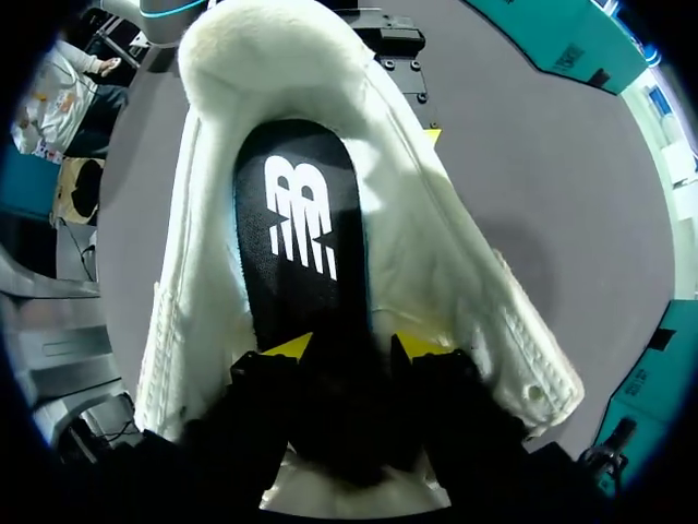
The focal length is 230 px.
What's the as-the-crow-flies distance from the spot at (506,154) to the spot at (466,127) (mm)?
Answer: Around 36 millimetres.
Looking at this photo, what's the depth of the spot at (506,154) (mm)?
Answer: Around 132 millimetres.
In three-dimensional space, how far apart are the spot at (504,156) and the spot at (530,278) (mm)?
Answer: Around 89 millimetres.
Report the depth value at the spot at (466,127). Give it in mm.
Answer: Around 136 millimetres.
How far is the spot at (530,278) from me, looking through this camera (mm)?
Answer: Around 123 millimetres.
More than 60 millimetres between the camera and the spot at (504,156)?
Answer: Yes.
